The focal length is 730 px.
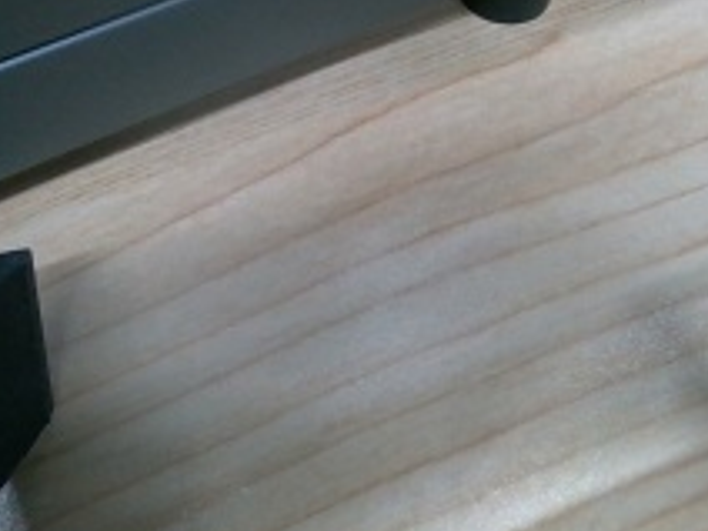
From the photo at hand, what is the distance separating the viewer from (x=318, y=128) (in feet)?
0.453

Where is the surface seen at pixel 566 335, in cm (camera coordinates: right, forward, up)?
(3.5, 12.3, -1.1)

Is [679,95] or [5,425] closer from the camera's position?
[5,425]

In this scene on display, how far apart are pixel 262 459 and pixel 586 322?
58 mm

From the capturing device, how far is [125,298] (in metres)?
0.122

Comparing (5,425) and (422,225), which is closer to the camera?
(5,425)

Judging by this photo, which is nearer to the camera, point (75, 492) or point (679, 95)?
point (75, 492)

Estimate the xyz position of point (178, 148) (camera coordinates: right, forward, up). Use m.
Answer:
(-0.033, 0.135, 0.022)

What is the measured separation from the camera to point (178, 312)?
0.397 feet

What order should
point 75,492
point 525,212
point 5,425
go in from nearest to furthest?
point 5,425 → point 75,492 → point 525,212

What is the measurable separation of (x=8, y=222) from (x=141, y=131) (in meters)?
0.031

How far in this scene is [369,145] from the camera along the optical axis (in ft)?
0.450

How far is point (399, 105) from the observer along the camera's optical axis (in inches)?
5.56

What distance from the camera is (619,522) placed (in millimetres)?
111

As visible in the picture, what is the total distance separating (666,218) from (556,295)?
0.027 meters

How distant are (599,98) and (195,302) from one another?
0.287 feet

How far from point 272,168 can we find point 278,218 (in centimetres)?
1.1

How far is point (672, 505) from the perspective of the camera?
4.42 inches

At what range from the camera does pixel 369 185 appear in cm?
13.3

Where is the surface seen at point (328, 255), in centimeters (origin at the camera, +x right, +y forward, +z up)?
(-0.5, 12.7, 0.2)

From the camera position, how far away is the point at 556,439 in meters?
0.115

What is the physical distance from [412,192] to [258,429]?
0.051 meters

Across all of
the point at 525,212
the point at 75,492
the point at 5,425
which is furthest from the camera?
the point at 525,212
